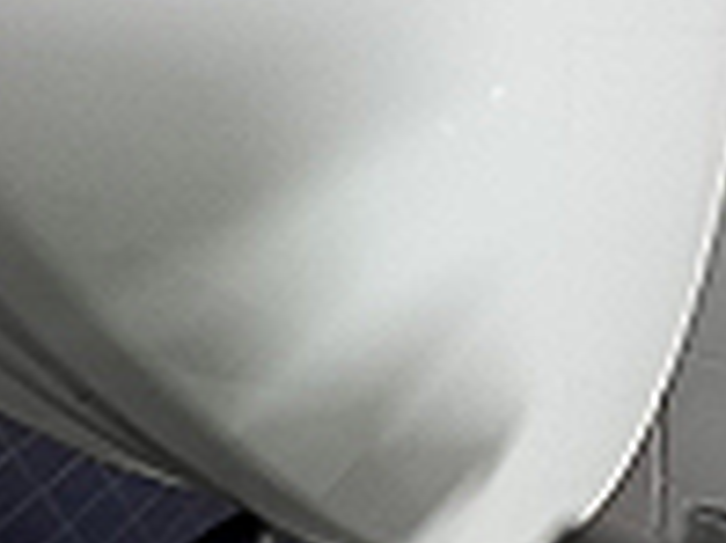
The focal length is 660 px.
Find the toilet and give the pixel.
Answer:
[297,187]

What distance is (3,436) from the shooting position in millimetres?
544

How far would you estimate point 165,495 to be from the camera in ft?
2.259

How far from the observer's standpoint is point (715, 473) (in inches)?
21.07

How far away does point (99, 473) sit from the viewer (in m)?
0.620

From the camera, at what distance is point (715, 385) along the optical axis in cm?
49.0

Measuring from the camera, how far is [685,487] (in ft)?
1.853
